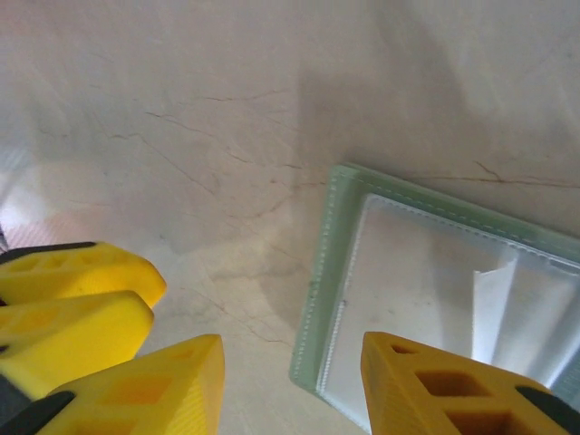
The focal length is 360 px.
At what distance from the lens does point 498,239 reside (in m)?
0.094

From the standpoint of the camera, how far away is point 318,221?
0.428 ft

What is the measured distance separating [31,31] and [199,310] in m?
0.203

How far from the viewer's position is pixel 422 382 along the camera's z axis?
0.071 metres

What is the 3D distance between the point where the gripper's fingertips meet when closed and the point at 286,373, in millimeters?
95

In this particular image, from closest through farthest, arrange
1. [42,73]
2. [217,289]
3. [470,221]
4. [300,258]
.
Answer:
[470,221]
[300,258]
[217,289]
[42,73]

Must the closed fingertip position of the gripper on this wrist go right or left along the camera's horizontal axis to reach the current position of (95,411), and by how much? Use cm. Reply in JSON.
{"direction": "left", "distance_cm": 3.3}

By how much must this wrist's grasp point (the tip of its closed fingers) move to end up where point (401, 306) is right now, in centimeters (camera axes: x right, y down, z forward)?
(3.8, -0.5, 2.8)

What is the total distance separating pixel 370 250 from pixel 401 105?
0.048 metres

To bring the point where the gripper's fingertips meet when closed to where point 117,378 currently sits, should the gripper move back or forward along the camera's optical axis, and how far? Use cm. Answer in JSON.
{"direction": "back", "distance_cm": 2.3}

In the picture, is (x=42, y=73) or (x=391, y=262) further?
(x=42, y=73)

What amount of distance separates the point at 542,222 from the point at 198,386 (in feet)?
0.291

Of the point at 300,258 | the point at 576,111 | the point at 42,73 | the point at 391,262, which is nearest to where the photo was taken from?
the point at 576,111

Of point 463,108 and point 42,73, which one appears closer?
point 463,108

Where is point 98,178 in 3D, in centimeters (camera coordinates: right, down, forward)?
(-12.3, -2.7, 23.3)

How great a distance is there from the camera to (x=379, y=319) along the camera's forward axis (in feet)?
0.421

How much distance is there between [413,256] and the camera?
0.112 m

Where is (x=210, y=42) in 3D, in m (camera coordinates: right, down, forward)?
(-0.028, -0.066, 0.133)

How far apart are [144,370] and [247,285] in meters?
0.099

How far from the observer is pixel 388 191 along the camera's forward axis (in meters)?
0.109

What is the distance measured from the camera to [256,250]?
15.8cm

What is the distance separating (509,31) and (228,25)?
0.088 m

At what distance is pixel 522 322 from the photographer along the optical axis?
0.094 m

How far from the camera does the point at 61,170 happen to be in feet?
0.880

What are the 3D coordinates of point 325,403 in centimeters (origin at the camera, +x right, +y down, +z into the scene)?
(1.9, 8.7, 16.7)

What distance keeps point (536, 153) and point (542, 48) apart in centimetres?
2.3

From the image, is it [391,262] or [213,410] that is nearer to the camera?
[213,410]
